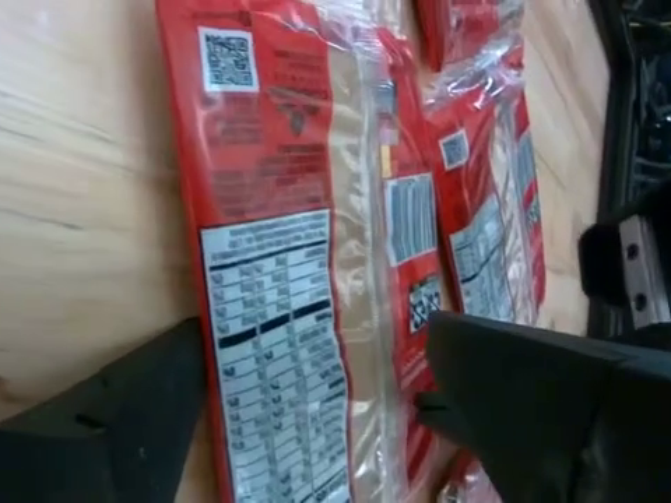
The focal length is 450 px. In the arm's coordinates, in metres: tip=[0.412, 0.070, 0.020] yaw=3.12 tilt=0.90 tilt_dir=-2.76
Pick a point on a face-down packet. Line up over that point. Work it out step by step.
Face-down packet: pixel (295, 280)
Spot straight below the gripper: (287, 331)
Error right in the picture ≈ 0.004 m
Error up in the picture ≈ 0.013 m
Picture right, in the arm's axes = (cos(yaw), sin(yaw)) = (cos(3.12), sin(3.12)) = (-1.000, 0.022)
Picture up, in the arm's axes = (-sin(yaw), cos(yaw)) = (-0.022, -1.000)
Move = error right * picture right + error up * picture up = 0.004 * (-1.000, 0.022) + 0.013 * (-0.022, -1.000) = (-0.004, -0.013) m
Goal = tip + move = (0.412, 0.070) + (-0.004, -0.013) = (0.408, 0.057) m
Distance to move = sqrt((-0.004)^2 + (-0.013)^2) = 0.014 m
Lined up to begin with (within 0.02 m)? 0.014 < 0.02, so yes
